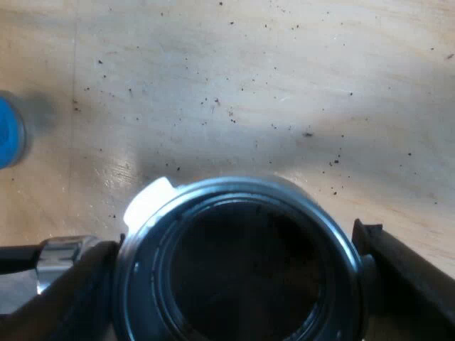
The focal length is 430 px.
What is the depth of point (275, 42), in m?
0.221
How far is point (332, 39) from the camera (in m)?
0.211
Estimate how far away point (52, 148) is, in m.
0.281
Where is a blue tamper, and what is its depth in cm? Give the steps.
Position in the image: (7, 131)
Edge pixels: (13, 106), (13, 164)
Span in pixels = 164 - 106 = 58 px
True span ~ 3.8 cm
Distance = focal length * true span / span in pixels = 430 * 3.8 / 58 = 28.2 cm
